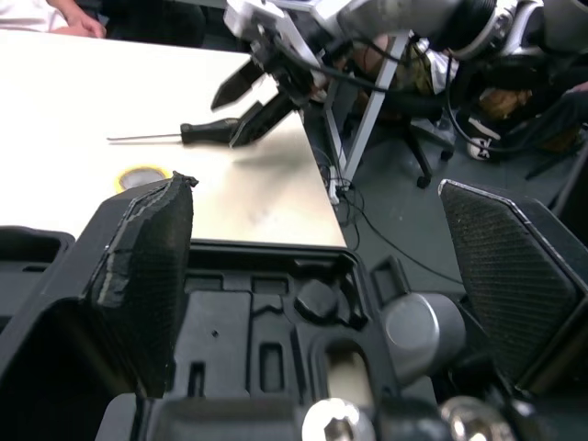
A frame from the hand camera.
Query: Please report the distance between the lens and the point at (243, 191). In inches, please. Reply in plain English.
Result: In this image, the depth of the point at (243, 191) is roughly 14.4 inches.
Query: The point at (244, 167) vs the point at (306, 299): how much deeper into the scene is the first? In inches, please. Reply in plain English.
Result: In this image, the point at (244, 167) is behind the point at (306, 299) by roughly 5.6 inches.
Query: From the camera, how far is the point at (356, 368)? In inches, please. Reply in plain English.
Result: Seen from the camera, the point at (356, 368) lies at a depth of 9.0 inches.
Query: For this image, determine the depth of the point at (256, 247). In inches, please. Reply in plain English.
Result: The estimated depth of the point at (256, 247) from the camera is 10.9 inches.
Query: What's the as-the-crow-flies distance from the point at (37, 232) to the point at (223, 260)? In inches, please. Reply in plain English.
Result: The distance of the point at (37, 232) from the point at (223, 260) is about 4.9 inches.
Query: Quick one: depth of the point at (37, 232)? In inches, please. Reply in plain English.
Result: The scene depth at the point at (37, 232) is 9.4 inches.
